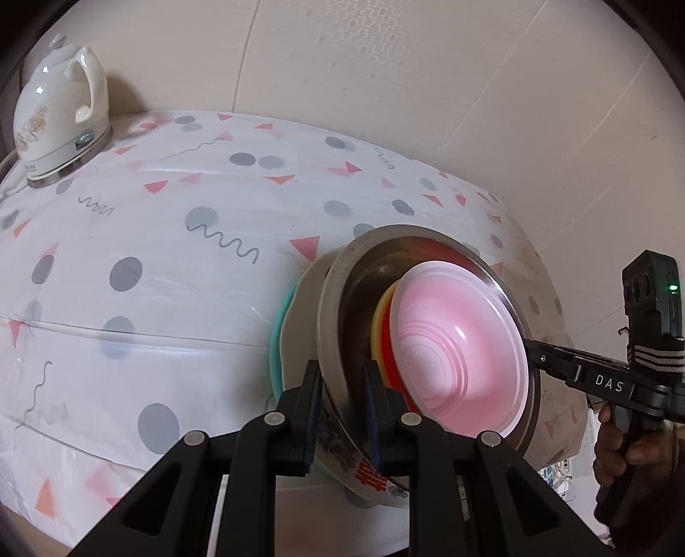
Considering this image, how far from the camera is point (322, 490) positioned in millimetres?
131

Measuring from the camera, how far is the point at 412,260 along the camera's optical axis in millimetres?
176

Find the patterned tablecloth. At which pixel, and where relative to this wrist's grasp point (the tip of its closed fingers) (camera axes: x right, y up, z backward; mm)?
(171, 300), offset (-117, 32, -27)

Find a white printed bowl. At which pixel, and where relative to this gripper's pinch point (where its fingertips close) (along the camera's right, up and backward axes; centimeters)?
[306, 300], offset (-1.7, 3.3, -1.1)

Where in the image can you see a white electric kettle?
(59, 115)

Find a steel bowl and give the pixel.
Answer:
[342, 300]

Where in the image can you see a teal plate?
[276, 342]

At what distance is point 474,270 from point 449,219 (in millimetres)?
177

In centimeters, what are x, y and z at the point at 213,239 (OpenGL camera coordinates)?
(-10.1, 4.6, -19.3)

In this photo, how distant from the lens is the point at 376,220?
27.3cm

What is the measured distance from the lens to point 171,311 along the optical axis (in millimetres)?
154

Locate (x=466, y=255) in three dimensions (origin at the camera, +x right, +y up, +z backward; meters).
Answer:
(0.099, 0.032, -0.187)

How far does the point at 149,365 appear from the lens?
5.17 inches

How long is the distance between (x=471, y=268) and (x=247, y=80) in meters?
0.387

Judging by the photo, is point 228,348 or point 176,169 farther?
point 176,169

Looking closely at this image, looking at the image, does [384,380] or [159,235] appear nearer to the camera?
[384,380]

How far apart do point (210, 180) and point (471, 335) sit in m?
0.273

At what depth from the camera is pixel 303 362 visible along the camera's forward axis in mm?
123

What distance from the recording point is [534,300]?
0.331m

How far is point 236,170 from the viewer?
24.3cm

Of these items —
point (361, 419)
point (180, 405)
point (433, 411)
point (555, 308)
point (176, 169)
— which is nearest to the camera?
point (361, 419)

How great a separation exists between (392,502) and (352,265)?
0.446 feet
